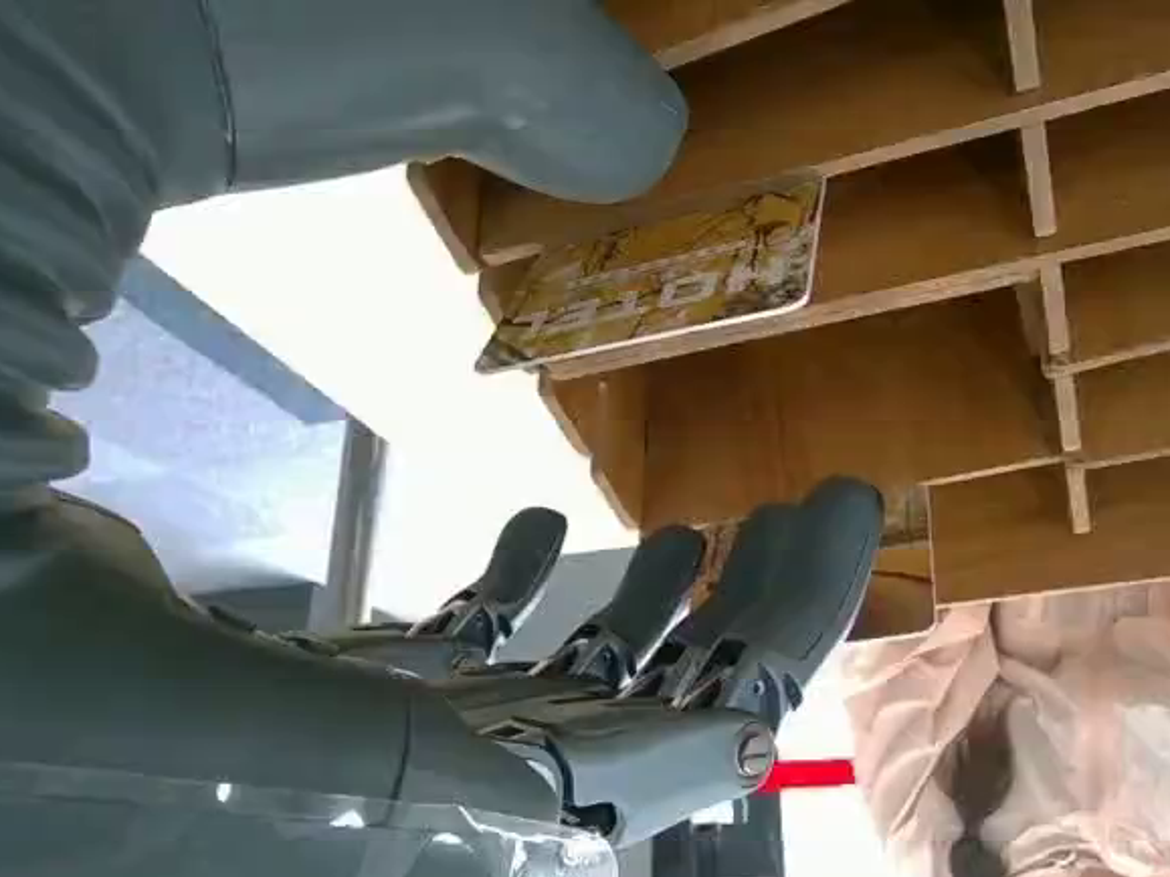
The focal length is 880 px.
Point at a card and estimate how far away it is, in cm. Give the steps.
Position in the image: (659, 275)
Edge pixels: (495, 329), (819, 234)
Size in pixels = √((819 - 495)² + (329 - 234)²) = 338 px
Real size ≈ 5.6 cm
Distance from the camera = focal length · real size / size in pixels = 880 · 5.6 / 338 = 14.6 cm
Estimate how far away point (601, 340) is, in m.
0.134
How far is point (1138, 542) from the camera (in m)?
0.199
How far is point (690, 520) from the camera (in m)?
0.222
